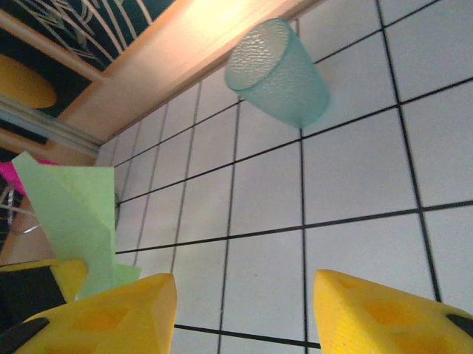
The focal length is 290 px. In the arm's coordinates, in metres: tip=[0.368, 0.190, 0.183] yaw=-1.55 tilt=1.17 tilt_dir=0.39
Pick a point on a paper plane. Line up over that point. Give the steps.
Paper plane: pixel (70, 210)
Where the gripper would land: (403, 326)
Error right in the picture ≈ -0.193 m
Error up in the picture ≈ 0.095 m
Picture right, in the arm's axes = (cos(yaw), sin(yaw)) = (cos(-1.55), sin(-1.55)) = (0.021, -1.000)
Picture up, in the arm's axes = (-sin(yaw), cos(yaw)) = (1.000, 0.021)
Move = error right × picture right + error up × picture up = -0.193 × (0.021, -1.000) + 0.095 × (1.000, 0.021) = (0.091, 0.195) m
Goal = tip + move = (0.368, 0.190) + (0.091, 0.195) = (0.459, 0.385) m
Distance to move = √(0.091² + 0.195²) = 0.215 m
Lined up already (within 0.02 m)? 0.215 ≥ 0.02, so no
